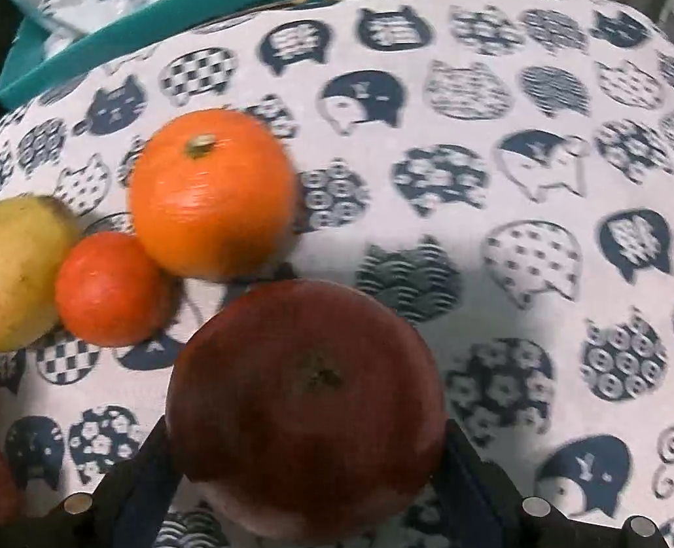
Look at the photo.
| depth at the spot at pixel (257, 57) | 184 millimetres. |
| straight-line distance the spot at pixel (591, 355) to the spot at pixel (448, 171) | 94 millimetres. |
| further back: the spot at pixel (448, 171) or the spot at pixel (455, 343) | The spot at pixel (448, 171). |
